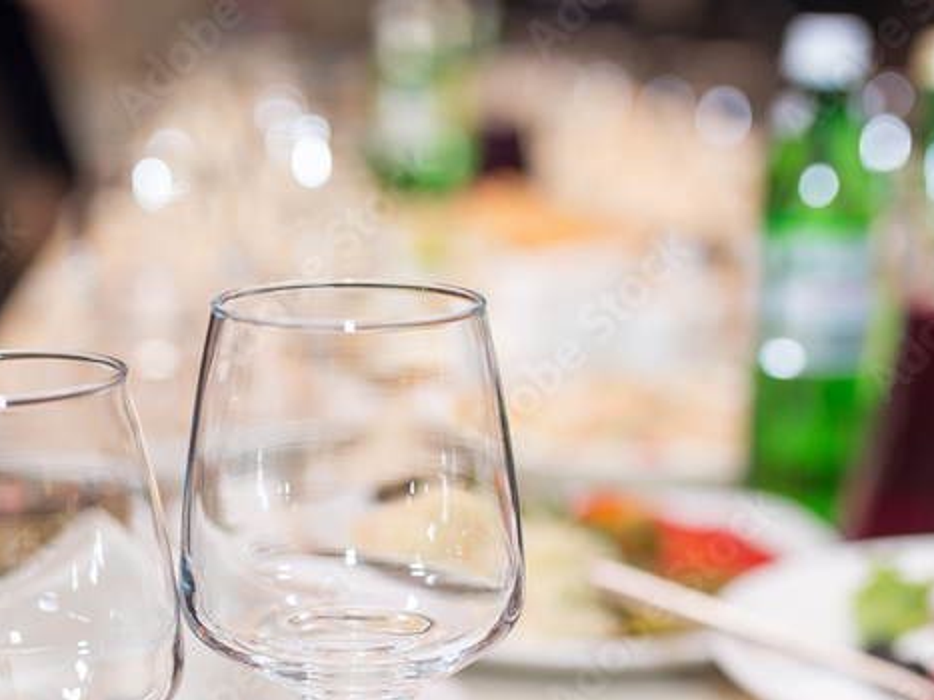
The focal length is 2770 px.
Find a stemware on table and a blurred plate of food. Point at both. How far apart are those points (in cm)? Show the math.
Stemware on table: pixel (351, 631), depth ≈ 69.0 cm
Blurred plate of food: pixel (645, 545), depth ≈ 107.6 cm
Gap across the image ≈ 10.9 cm
Depth gap = 107.6 - 69.0 = 38.6 cm
Total distance = √(gap across the image² + depth gap²) = √(10.9² + 38.6²) = 40.1 cm
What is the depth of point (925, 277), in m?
1.062
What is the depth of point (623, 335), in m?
1.463
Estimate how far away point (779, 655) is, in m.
0.934
